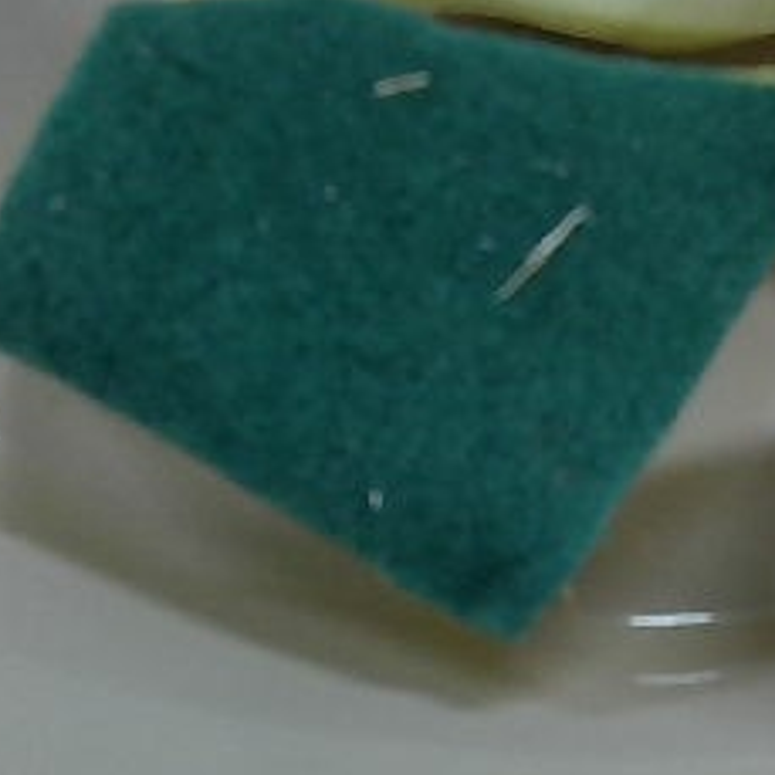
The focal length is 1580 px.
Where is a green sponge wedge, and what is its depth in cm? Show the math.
Position in the image: (411, 265)
Endpoints: (107, 17), (710, 360)
Span in pixels = √((710 − 107)² + (360 − 17)²) = 694 px
Physical span ≈ 6.5 cm
Depth = focal length × physical span ÷ span in pixels = 1580 × 6.5 ÷ 694 = 14.8 cm
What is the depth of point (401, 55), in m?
0.148
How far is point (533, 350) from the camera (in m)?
0.151
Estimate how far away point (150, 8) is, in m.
0.148
